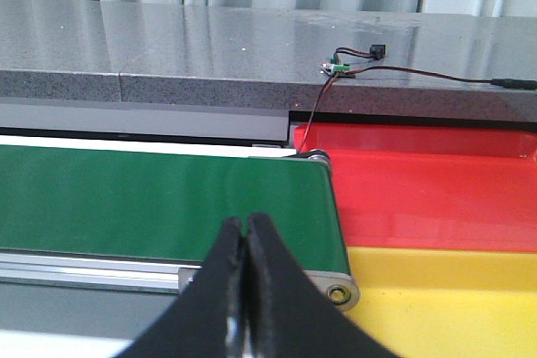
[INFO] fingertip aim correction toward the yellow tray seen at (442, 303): 15.2 centimetres right and 18.1 centimetres down.
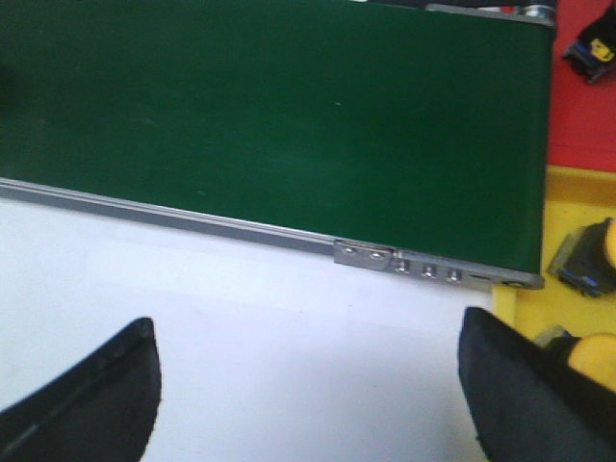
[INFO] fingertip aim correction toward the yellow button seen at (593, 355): 13.8 centimetres right and 7.4 centimetres down.
